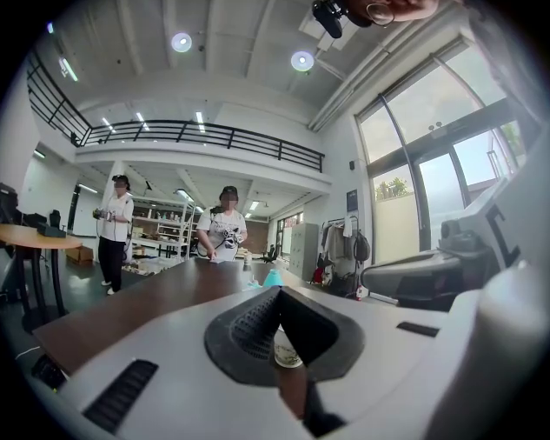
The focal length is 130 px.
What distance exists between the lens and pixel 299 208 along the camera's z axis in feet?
15.556

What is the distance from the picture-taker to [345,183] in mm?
2714

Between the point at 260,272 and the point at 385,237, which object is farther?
the point at 385,237

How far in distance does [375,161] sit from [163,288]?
3.468 metres

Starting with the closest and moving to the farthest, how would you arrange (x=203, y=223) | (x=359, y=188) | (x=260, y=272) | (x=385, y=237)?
(x=260, y=272) < (x=203, y=223) < (x=385, y=237) < (x=359, y=188)

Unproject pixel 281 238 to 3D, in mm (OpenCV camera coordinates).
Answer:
(270, 833, 5776)

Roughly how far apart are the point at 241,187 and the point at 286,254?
3.184 meters

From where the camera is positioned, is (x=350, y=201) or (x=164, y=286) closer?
(x=164, y=286)

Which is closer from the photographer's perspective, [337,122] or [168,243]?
[168,243]

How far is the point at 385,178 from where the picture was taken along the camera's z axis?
2.086 meters

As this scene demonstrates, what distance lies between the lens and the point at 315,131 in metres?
3.712

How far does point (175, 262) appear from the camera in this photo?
2.424 meters

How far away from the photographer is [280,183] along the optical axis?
304.9 cm

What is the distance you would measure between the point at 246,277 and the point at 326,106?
4.323 m

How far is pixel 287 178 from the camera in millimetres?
2940

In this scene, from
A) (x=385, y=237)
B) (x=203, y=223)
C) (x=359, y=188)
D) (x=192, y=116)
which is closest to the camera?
(x=203, y=223)

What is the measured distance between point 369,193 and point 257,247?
4.810 m

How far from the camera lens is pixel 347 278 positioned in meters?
2.095

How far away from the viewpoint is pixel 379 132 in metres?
2.111

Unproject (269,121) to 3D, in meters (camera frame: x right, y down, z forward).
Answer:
(-0.157, -2.880, 3.297)

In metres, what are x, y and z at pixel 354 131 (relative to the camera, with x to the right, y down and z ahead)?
(1.921, -2.134, 2.518)

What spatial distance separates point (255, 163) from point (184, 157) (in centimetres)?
157.9

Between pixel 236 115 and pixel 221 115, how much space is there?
412mm
